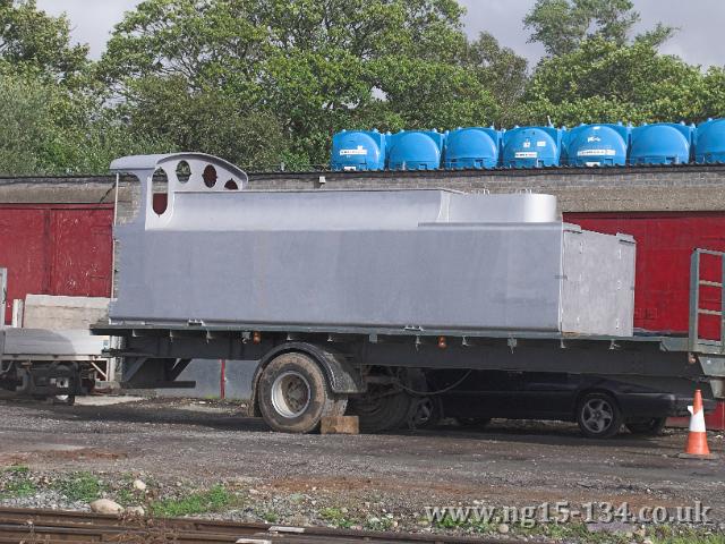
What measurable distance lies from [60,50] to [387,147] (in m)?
40.7

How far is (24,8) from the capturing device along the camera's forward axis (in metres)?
63.7

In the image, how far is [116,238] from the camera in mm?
19062

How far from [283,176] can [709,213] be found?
8.77 m

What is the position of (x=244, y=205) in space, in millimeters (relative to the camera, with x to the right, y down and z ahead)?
(-1684, -943, 18406)

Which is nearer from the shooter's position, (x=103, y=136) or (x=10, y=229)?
(x=10, y=229)

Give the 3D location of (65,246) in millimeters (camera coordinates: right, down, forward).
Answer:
(-6545, -561, 28484)

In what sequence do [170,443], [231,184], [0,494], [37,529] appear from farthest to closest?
[231,184]
[170,443]
[0,494]
[37,529]

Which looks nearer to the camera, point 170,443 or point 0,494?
point 0,494

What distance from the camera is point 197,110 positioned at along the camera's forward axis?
151 feet

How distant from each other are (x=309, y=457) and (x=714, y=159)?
42.5 ft

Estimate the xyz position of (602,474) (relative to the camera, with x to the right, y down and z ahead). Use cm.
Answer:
(252, 213, 1361)

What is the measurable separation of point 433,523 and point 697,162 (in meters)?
15.5

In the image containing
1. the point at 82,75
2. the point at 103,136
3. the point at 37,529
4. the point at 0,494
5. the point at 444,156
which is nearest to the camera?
the point at 37,529

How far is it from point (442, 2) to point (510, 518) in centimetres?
5582

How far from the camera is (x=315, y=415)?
17531mm

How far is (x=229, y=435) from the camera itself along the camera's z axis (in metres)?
17.3

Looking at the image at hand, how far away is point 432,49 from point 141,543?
55714 millimetres

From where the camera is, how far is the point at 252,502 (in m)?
11.4

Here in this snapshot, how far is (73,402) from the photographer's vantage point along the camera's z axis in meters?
22.8

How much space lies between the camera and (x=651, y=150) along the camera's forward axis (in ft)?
82.7

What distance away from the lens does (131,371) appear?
62.2ft

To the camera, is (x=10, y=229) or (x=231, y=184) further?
(x=10, y=229)
